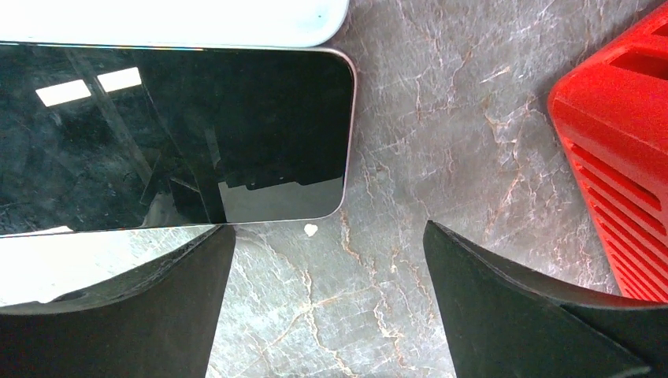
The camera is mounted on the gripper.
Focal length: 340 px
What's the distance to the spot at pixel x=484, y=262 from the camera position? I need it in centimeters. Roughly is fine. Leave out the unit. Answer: 10
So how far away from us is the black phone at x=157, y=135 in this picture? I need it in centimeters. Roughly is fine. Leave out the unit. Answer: 12
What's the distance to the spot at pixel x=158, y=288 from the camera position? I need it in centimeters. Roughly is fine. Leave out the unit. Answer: 8
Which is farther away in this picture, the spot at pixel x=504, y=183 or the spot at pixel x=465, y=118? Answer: spot at pixel x=504, y=183
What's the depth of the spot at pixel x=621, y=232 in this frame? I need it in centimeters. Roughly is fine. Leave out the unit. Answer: 14
